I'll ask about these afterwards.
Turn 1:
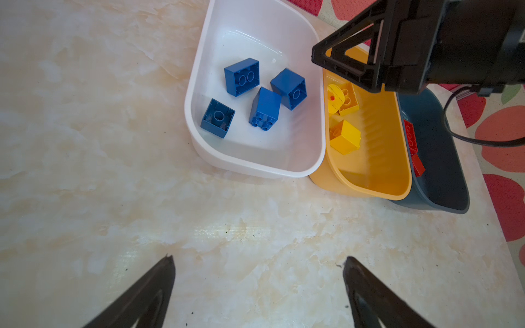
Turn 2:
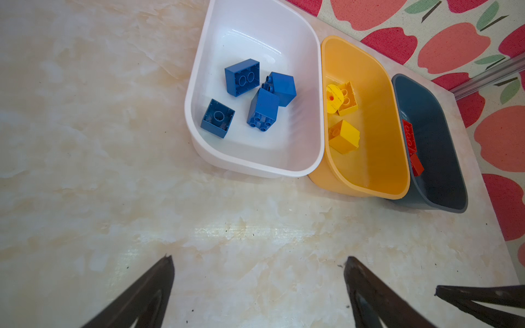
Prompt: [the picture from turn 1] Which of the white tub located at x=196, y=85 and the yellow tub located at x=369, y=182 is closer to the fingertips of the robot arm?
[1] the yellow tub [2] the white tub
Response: 2

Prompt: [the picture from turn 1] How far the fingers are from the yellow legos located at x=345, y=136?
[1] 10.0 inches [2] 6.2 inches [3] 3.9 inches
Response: 1

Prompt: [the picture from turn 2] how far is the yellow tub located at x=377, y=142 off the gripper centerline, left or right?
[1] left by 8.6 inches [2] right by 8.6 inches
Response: 2

